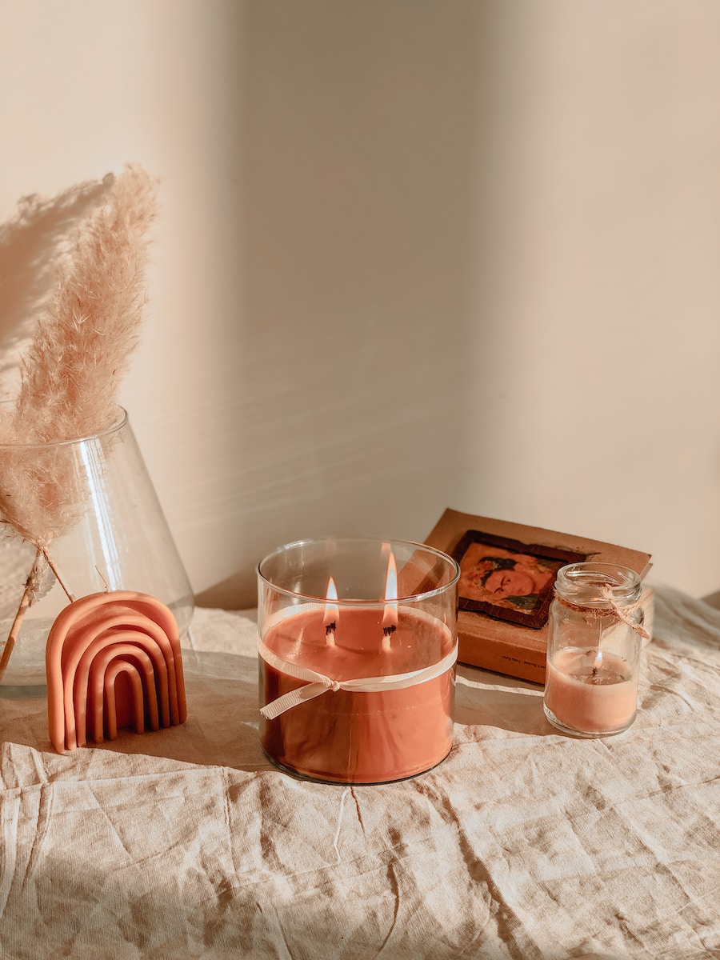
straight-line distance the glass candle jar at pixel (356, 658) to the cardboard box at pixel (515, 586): 15.4 cm
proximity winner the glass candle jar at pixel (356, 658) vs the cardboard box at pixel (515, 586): the glass candle jar
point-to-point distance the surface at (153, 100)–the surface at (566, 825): 43.5 cm
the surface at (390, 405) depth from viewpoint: 86.4 cm
